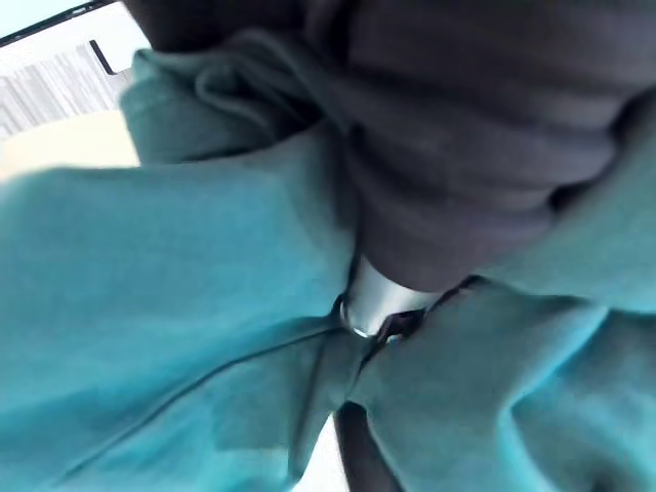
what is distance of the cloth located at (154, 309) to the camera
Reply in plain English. It's 6.5 cm away.
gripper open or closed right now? It looks closed, pinching the fabric.
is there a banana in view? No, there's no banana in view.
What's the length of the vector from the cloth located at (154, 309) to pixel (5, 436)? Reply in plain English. Estimated: 3.8 cm.
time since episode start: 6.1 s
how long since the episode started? It's been 6.1 s since the episode started.
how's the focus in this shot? soft and blurry
